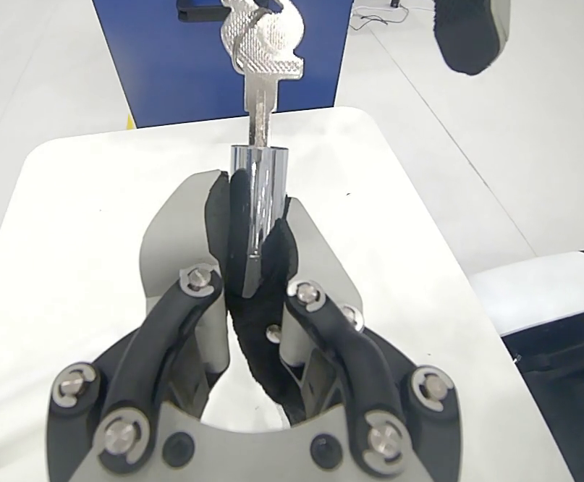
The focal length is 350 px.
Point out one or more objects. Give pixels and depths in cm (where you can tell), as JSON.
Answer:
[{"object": "blue cabinet", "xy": [212, 37]}, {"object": "silver key", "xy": [262, 35], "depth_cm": 10.4}]

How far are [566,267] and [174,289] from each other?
95.3cm

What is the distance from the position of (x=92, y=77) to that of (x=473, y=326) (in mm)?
1963

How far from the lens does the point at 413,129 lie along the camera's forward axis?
159.7 centimetres

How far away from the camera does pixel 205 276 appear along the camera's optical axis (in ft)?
0.29

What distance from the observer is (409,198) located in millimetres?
521

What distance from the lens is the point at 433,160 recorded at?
149.8 cm

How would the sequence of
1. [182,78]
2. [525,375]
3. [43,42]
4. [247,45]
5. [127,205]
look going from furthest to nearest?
[43,42] → [525,375] → [182,78] → [127,205] → [247,45]

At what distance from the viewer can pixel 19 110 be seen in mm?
1455

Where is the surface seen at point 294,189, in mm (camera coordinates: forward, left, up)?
(518, -3, 76)

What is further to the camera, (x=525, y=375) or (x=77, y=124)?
(x=77, y=124)

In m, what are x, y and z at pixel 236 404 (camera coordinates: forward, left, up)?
(0.355, 0.056, -0.163)

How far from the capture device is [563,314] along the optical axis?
70.6 centimetres

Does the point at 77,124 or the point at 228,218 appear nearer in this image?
the point at 228,218

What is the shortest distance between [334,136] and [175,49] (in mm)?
310

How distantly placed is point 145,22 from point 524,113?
73.03 inches

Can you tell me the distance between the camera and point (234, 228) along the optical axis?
11.2 centimetres

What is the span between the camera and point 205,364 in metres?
0.09
